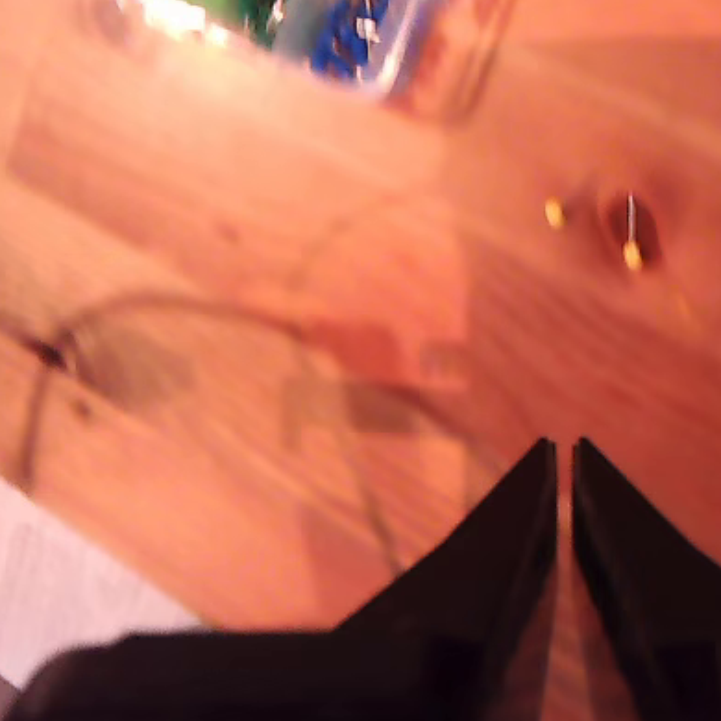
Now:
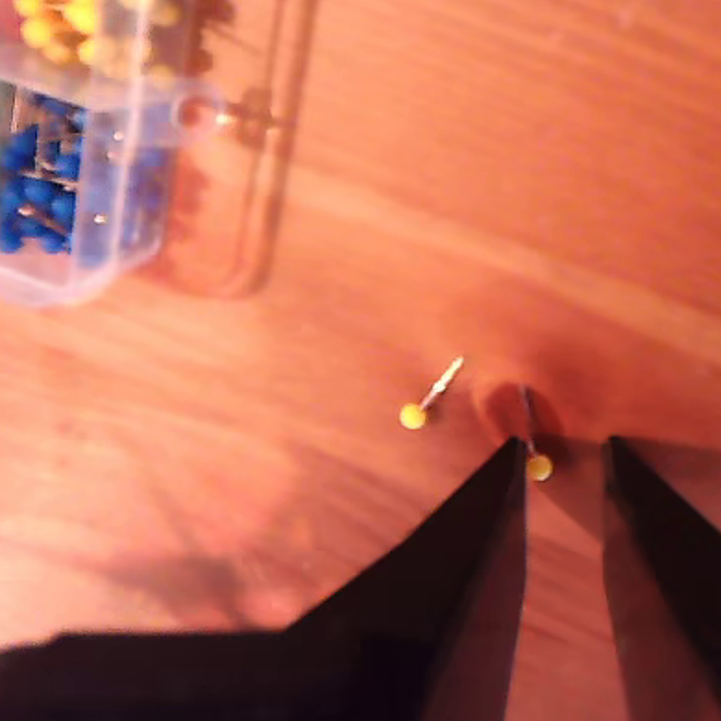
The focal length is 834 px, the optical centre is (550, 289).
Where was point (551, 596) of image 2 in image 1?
[632, 362]
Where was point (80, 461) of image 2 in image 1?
[313, 243]
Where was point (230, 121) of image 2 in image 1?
[471, 4]
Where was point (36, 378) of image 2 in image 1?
[297, 179]
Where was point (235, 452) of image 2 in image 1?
[424, 240]
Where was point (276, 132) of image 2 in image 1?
[498, 14]
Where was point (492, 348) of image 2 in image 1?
[616, 170]
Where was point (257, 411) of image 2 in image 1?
[446, 209]
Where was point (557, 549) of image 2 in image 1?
[641, 324]
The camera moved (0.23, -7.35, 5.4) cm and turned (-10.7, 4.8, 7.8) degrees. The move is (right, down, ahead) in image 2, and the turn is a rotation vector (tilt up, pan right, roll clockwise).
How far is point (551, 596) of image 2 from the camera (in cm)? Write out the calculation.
Same point in image 1: (632, 362)
Lens distortion: small
With the camera's turn undone = (632, 362) rotated by (10.7, -4.8, -7.8) degrees = (560, 199)
Shift in y = 199 - 596 = -397 px
Pixels from centre = 199 - 289 = -90 px
Depth = (focal length · move down - pixels from centre · move ahead) / shift = (834 · (-7.35) - (-90) · 5.4) / (-397) = (-6129.9 - (-486)) / (-397) = -5643.9 / (-397) = 14.2 cm
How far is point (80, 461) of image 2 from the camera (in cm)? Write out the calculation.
Same point in image 1: (313, 243)
Lens distortion: small
With the camera's turn undone = (313, 243) rotated by (10.7, -4.8, -7.8) degrees = (213, 120)
Shift in y = 120 - 461 = -341 px
Pixels from centre = 120 - 289 = -169 px
Depth = (focal length · move down - pixels from centre · move ahead) / shift = (834 · (-7.35) - (-169) · 5.4) / (-341) = (-6129.9 - (-912.6)) / (-341) = -5217.3 / (-341) = 15.3 cm
